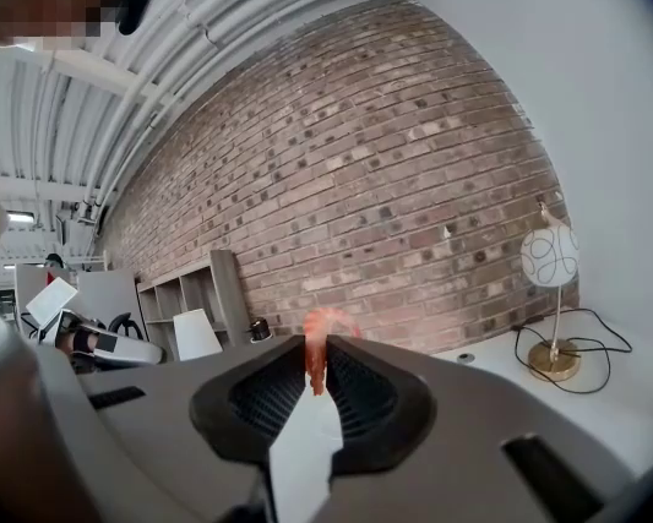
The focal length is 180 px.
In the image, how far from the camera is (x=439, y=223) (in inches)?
21.65

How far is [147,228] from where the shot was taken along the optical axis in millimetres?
1135

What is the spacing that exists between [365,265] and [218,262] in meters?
0.594

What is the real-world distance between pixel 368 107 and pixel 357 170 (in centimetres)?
27.8

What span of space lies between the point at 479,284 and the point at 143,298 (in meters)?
1.805

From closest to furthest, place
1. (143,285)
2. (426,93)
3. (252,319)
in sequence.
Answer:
1. (426,93)
2. (252,319)
3. (143,285)

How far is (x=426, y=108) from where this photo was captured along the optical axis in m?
0.511

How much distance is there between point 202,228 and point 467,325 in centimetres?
127.4

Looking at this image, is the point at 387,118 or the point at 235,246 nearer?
the point at 387,118

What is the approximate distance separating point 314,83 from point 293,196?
557 mm

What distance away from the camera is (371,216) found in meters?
0.614

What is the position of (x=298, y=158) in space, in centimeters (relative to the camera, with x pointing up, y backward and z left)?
(41.8, -67.9, 11.1)

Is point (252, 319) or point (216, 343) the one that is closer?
point (216, 343)

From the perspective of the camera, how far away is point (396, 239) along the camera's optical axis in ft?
1.957

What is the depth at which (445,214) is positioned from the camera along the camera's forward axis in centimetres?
54.1

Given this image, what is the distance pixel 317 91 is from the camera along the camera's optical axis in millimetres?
628

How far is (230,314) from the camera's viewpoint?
2.315 ft

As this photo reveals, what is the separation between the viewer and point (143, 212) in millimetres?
1158

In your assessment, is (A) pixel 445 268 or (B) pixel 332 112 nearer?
(A) pixel 445 268

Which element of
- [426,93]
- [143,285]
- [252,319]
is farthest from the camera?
[143,285]

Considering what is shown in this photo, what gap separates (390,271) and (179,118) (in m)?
1.842

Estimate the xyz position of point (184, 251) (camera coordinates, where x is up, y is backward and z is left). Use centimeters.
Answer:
(4.8, -95.5, 87.0)

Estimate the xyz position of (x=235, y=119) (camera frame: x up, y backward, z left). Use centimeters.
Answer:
(77.4, -77.6, 48.9)
